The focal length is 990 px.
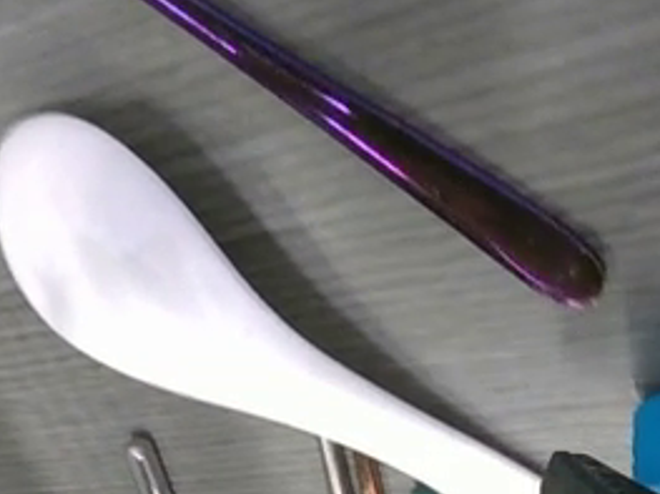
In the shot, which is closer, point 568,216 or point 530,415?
point 568,216

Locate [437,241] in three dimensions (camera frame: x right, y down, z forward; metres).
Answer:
(0.017, -0.001, 0.163)

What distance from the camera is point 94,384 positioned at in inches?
7.96

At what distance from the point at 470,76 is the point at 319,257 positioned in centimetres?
4.1

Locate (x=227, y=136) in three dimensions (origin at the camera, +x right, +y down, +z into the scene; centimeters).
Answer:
(-1.7, -1.8, 16.4)

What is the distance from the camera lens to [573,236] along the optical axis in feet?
0.505

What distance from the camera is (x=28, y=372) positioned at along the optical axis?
20.5 centimetres

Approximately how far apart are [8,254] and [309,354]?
0.189 feet

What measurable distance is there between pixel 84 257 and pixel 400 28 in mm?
63

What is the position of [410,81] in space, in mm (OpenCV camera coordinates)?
(12, -24, 151)

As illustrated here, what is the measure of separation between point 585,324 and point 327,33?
0.062 metres

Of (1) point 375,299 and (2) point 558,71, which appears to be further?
(1) point 375,299

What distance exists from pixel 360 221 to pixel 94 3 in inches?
2.17

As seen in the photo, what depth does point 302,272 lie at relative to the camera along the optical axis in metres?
0.173

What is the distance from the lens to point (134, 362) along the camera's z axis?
0.559ft

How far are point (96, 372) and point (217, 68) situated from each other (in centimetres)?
7.4

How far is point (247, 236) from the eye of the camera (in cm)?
17.3

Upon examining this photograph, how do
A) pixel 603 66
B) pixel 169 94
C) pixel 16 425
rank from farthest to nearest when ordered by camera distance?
pixel 16 425
pixel 169 94
pixel 603 66

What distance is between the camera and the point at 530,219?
15.4cm

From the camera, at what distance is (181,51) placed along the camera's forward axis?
0.159 m

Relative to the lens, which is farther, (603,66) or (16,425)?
(16,425)

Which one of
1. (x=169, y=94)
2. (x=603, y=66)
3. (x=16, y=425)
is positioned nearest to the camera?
(x=603, y=66)

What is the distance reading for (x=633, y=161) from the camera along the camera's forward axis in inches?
5.81
